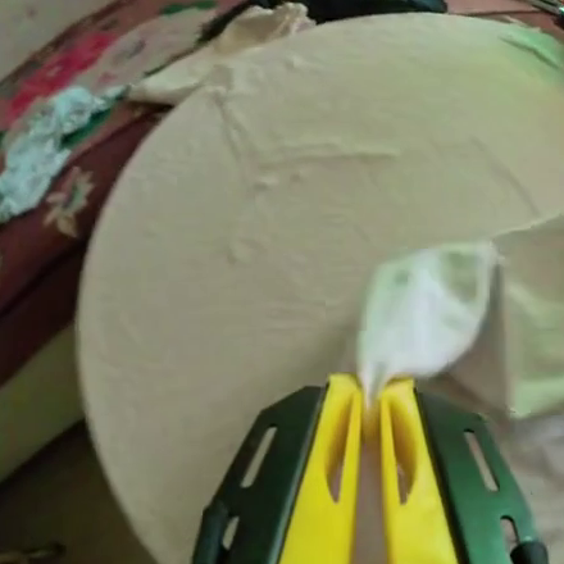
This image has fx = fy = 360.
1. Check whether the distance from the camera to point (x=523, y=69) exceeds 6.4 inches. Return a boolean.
True
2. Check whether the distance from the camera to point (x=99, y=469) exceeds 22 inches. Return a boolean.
True
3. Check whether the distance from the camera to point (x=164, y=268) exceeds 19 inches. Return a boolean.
False
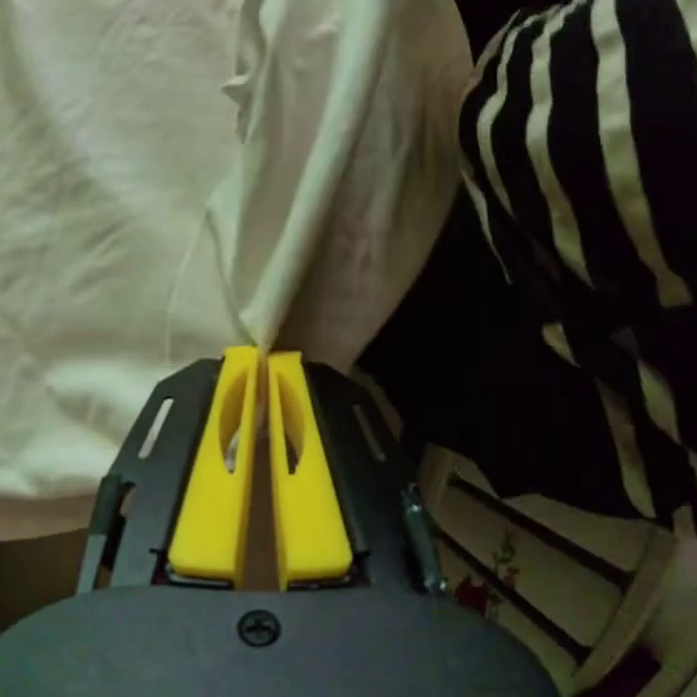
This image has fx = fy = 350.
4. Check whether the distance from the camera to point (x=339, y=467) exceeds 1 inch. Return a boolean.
True
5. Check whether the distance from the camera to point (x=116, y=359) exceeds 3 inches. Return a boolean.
True
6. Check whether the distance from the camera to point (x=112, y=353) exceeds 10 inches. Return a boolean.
False
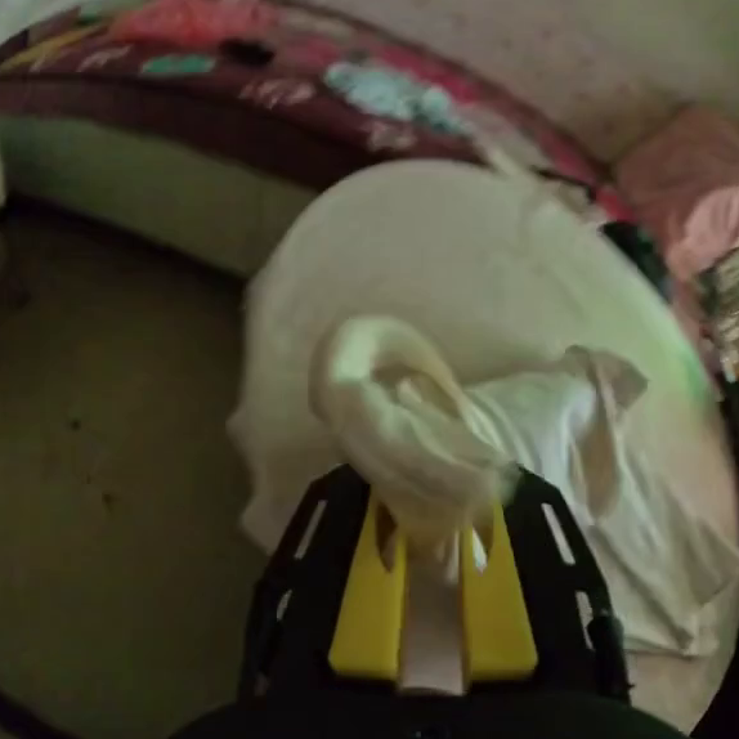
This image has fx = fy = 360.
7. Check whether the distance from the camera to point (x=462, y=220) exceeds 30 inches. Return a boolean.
False
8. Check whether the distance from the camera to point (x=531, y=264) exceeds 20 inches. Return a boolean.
False
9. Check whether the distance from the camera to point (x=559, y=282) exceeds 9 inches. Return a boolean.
True
